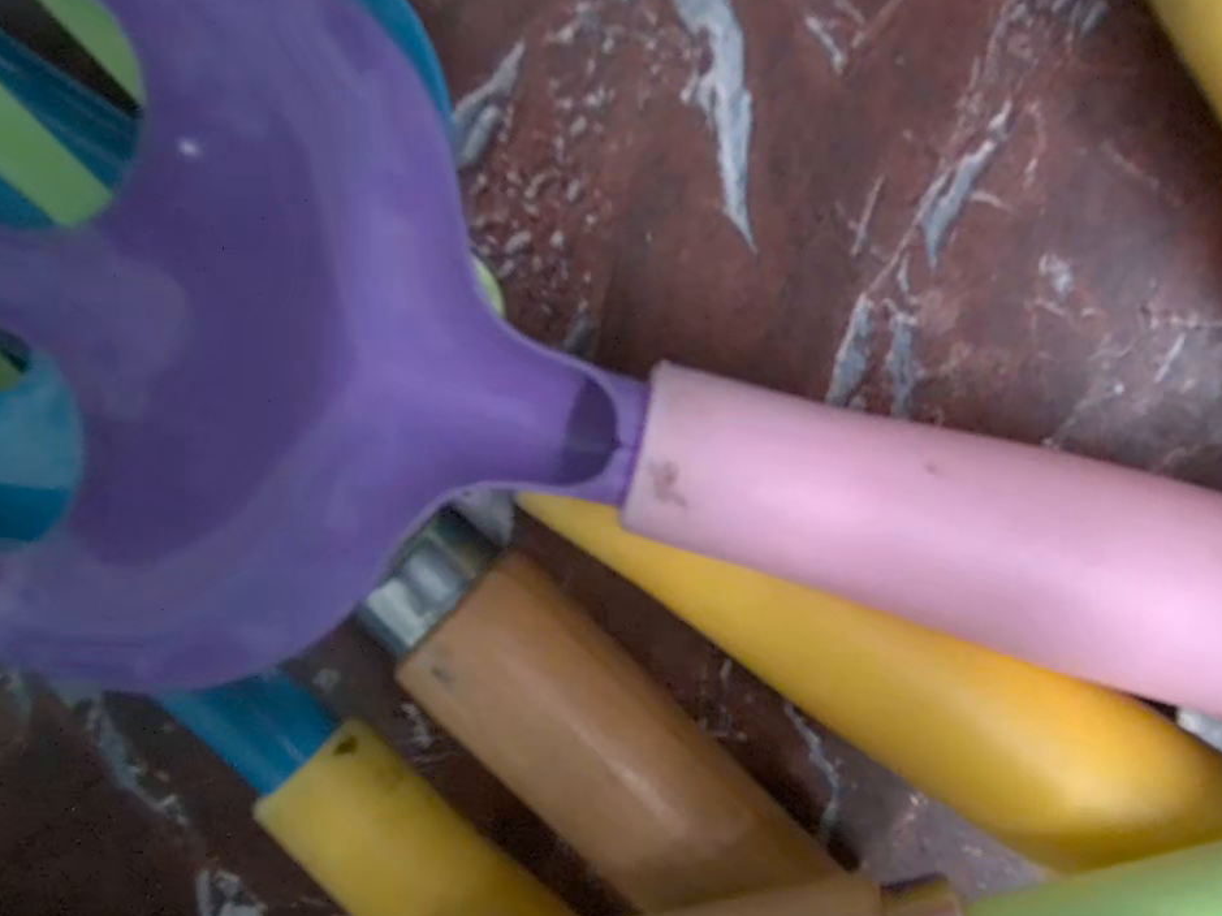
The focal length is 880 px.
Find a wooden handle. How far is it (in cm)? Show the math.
Location: (531, 687)
Edges: (555, 831), (677, 705)
Size in pixels = √((677 − 555)² + (831 − 705)²) = 175 px
True size ≈ 2.2 cm
Depth = focal length × true size / size in pixels = 880 × 2.2 / 175 = 11.1 cm
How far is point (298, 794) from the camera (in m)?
0.116
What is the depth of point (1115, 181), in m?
0.112
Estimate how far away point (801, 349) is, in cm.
12.0
